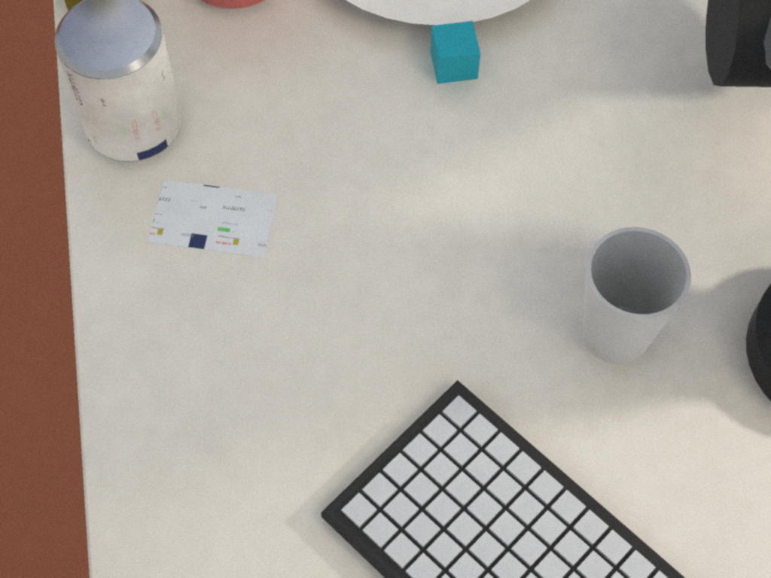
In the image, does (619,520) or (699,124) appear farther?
(699,124)

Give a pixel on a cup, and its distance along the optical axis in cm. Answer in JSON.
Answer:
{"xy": [634, 287], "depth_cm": 89.7}

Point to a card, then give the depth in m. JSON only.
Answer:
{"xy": [213, 218], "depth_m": 0.955}

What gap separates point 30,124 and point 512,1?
3.564 ft

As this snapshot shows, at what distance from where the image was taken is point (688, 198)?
3.169 ft

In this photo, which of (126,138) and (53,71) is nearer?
(126,138)

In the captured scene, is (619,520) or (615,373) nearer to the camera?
(619,520)

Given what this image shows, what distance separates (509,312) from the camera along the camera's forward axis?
92.1 cm

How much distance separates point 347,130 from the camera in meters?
0.993

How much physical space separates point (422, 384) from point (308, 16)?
333 millimetres

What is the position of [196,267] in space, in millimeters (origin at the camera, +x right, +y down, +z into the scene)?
(-136, -15, 937)

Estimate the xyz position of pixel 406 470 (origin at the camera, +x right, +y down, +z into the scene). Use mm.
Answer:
(14, 118, 848)

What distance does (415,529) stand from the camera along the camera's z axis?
2.722 feet

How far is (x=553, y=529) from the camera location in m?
0.830

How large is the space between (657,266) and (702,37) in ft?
0.856

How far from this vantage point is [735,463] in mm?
869

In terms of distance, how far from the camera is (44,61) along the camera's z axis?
77.60 inches

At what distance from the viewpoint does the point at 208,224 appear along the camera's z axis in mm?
953

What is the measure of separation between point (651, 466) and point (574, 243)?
0.176m
